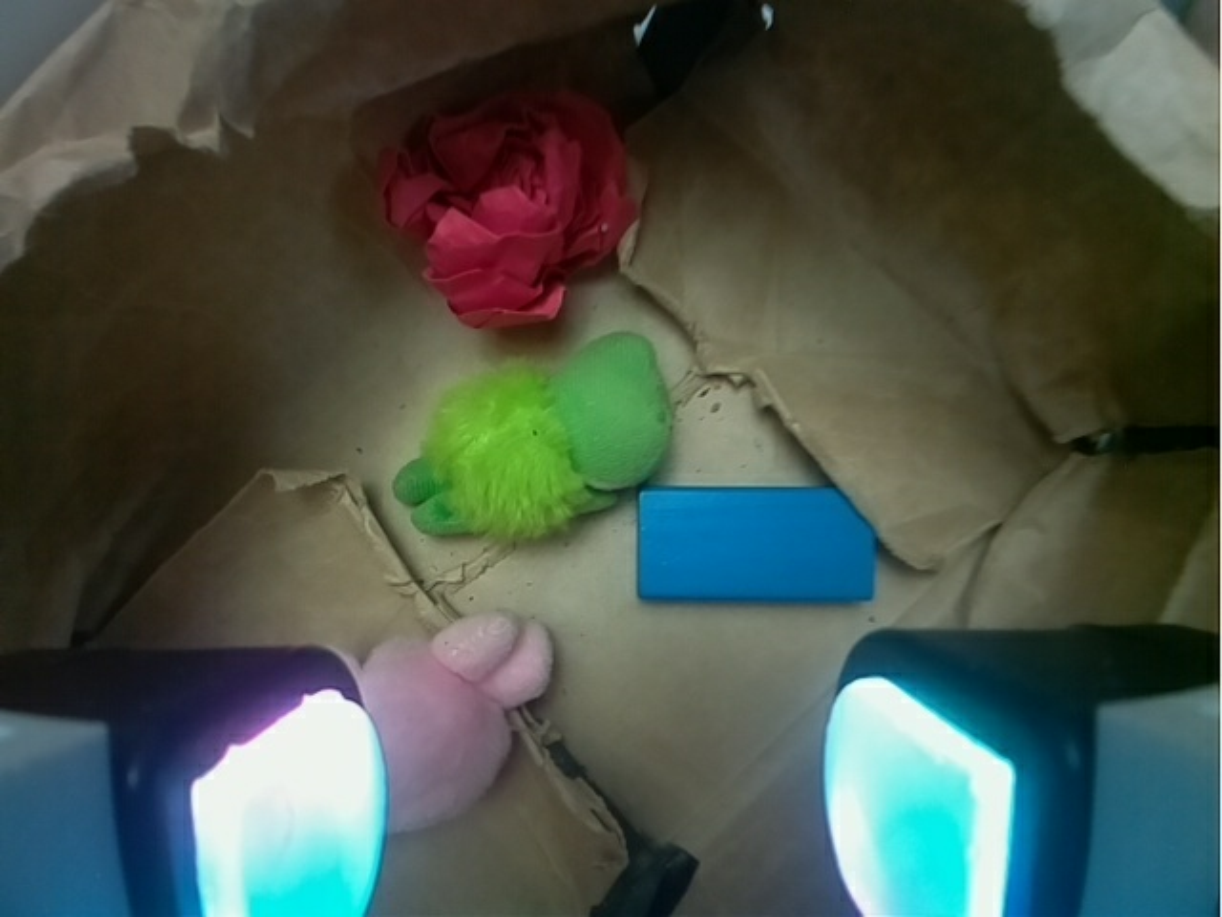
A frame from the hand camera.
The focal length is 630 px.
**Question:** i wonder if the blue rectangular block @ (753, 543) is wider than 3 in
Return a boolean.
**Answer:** false

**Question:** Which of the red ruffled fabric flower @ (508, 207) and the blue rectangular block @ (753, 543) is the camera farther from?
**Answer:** The blue rectangular block is farther.

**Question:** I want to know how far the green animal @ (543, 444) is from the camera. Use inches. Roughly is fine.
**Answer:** 5 in or so.

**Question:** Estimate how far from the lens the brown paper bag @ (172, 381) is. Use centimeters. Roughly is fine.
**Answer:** I'd say 14 cm.

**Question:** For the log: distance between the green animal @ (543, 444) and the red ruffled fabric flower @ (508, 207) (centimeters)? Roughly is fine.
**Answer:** Roughly 5 cm.

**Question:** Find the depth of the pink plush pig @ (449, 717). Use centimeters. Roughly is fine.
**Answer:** About 13 cm.

